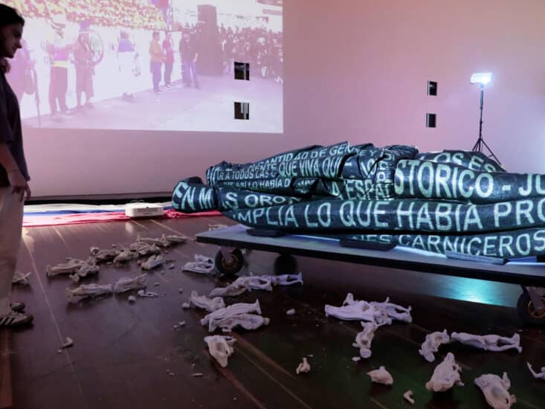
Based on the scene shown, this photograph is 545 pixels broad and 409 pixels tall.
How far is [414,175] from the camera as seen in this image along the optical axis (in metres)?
1.59

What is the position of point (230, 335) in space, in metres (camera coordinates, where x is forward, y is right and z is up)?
(1.36, -0.12, -0.38)

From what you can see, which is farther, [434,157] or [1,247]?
[434,157]

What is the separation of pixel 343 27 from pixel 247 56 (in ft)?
4.76

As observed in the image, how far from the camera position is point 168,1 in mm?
4948

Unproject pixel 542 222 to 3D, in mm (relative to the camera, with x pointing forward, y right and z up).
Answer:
(1386, 808, -55)

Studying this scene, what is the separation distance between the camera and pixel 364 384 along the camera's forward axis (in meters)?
1.06

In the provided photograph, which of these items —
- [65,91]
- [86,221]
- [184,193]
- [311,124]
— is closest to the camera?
[184,193]

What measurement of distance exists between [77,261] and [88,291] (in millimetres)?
524

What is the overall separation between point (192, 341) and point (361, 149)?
94 centimetres

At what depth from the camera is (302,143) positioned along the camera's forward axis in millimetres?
5903

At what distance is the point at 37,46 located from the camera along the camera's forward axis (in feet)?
14.6

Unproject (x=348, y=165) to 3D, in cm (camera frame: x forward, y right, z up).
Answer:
(174, 28, 14)

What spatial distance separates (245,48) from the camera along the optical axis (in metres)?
5.42

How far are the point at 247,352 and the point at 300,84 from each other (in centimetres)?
495

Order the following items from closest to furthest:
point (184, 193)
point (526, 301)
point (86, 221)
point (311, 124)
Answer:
point (526, 301), point (184, 193), point (86, 221), point (311, 124)

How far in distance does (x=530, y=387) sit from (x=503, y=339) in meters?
0.22

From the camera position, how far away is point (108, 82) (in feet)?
15.6

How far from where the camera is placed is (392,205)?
1645 millimetres

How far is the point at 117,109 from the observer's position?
4822 mm

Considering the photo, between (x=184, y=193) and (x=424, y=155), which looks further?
(x=184, y=193)

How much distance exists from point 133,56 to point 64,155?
121 centimetres

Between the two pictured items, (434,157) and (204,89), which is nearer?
(434,157)
